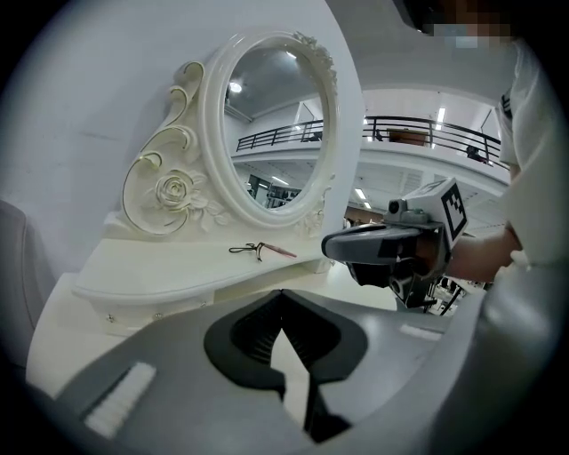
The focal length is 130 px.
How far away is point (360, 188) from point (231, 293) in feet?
16.812

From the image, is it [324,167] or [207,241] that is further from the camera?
[324,167]

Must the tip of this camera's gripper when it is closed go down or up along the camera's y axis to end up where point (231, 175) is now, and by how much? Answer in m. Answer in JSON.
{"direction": "up", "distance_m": 0.152}

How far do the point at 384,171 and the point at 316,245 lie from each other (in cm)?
343.7

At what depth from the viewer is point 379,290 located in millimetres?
449

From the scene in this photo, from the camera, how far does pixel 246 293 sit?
0.903ft

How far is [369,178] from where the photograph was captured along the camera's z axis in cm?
349.4

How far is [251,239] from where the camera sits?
1.131 feet

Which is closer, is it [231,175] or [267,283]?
[231,175]

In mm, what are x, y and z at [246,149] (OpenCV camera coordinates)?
(-1423, -3087, 4916)

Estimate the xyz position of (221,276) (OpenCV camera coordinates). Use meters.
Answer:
(-0.084, 0.072, 0.172)

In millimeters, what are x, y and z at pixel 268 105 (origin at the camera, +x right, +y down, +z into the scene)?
(-479, -4199, 3718)

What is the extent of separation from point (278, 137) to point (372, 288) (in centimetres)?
513.8

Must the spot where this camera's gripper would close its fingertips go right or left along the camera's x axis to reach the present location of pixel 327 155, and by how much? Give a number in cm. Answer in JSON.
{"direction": "right", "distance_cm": 19.1}

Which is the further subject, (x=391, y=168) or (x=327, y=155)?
(x=391, y=168)

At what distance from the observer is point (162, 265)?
0.143 m

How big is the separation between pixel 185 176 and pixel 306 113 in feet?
16.724

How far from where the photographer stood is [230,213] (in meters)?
0.284

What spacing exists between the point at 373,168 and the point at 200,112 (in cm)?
371.5

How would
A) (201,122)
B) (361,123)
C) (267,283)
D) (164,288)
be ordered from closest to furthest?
(164,288) < (201,122) < (267,283) < (361,123)

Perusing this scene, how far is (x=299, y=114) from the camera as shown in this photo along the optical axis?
3741mm

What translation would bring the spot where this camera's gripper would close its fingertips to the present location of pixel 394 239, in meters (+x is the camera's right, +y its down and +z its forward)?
(0.103, -0.040, -0.001)

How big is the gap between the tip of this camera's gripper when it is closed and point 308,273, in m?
0.387

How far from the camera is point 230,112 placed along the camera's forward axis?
398.0 centimetres

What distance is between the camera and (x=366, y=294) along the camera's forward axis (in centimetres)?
40.0

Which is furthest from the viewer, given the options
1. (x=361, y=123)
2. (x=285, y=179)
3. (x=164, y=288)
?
(x=285, y=179)

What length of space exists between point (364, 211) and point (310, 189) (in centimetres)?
508.1
